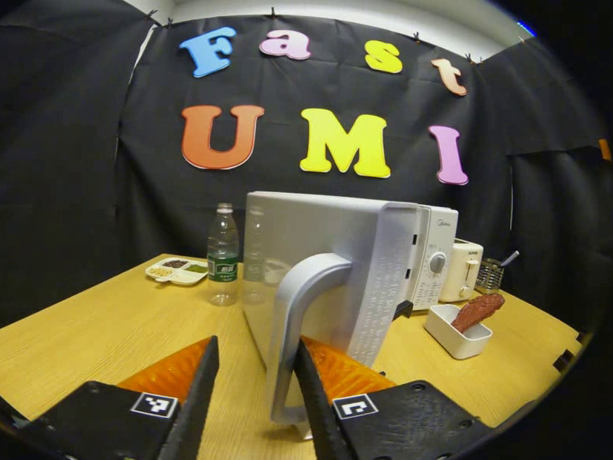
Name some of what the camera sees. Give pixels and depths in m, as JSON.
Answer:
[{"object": "open white microwave door", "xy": [335, 274], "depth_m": 0.124}]

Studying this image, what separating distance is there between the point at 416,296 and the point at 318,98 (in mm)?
837

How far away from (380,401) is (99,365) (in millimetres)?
325

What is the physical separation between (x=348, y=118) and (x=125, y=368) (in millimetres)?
1026

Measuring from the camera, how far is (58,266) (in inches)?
18.50

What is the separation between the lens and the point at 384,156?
874 mm

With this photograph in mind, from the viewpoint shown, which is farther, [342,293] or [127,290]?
[127,290]

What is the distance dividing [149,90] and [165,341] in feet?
3.309

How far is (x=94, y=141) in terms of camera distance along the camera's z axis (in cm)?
55.2

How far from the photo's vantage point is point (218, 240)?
1.410 ft

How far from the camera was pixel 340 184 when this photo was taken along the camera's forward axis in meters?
0.865

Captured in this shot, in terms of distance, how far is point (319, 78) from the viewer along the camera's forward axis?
32.54 inches

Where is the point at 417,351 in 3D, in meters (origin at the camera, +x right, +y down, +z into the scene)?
(0.192, 0.221, 0.328)

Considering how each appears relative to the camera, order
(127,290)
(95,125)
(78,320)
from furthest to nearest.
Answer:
1. (95,125)
2. (127,290)
3. (78,320)

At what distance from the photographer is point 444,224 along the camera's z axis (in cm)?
42.4

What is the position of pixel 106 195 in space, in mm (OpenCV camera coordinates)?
(-692, -145, 645)

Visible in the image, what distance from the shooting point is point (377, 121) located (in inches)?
33.95

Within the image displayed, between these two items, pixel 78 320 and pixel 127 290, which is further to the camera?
pixel 127 290
